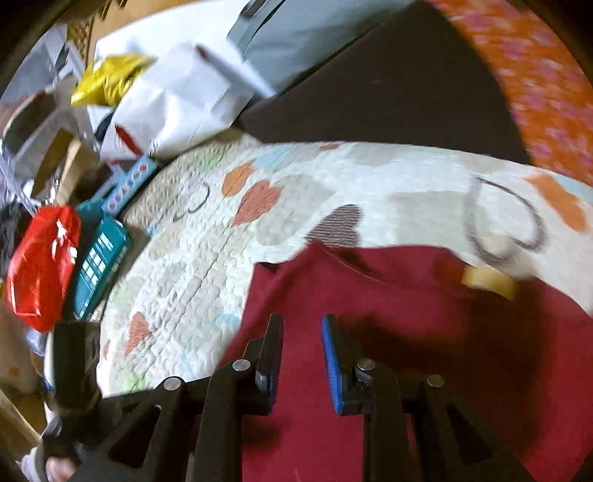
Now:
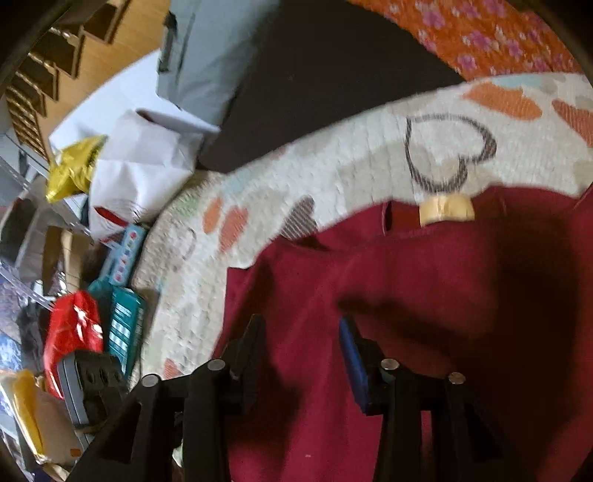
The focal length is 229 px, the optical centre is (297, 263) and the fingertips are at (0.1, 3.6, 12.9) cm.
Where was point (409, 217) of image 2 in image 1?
[456, 272]
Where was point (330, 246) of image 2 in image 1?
[375, 270]
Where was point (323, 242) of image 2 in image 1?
[365, 262]
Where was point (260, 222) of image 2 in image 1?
[292, 210]
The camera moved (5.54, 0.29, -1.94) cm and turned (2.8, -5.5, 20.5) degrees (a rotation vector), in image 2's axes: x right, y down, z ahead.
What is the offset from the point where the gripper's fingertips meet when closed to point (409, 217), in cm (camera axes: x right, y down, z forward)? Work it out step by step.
Same point in image 1: (456, 272)
Lens distortion: too large to triangulate
Estimated depth: about 16.8 cm
Right of the camera: about 9.0 cm
Down from the camera: about -3.8 cm
From the fingertips = (right, down, depth) - fingertips = (9.0, -3.8, 16.8) - (0.1, 3.6, 12.9) = (8.9, -7.4, 3.9) cm
Would closing now pinch that exact spot? no
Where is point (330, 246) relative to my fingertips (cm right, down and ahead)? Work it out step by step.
Same point in image 1: (375, 270)
Lens distortion: small
Corrected for the turn = (375, 270) rotated by (-2.8, 5.5, -20.5) degrees = (399, 249)
Shift in x = 399 - 330 = 69 px
Pixels from centre = 399 - 297 = 102 px
Depth = (focal length * move right - pixels from centre * move ahead) / shift = (229 * 5.54 - 102 * (-1.94)) / 69 = (1268.66 - (-197.88)) / 69 = 1466.54 / 69 = 21.3 cm
Right of the camera = (x - centre x) * depth / focal length = (330 - 297) * 21.3 / 229 = 3.1 cm
Down from the camera = (y - centre y) * depth / focal length = (246 - 263) * 21.3 / 229 = -1.6 cm
From the fingertips = (right, down, depth) - fingertips = (3.1, -1.6, 21.3) - (0.1, 3.6, 12.9) = (3.0, -5.2, 8.4) cm
Would closing now pinch that exact spot? no
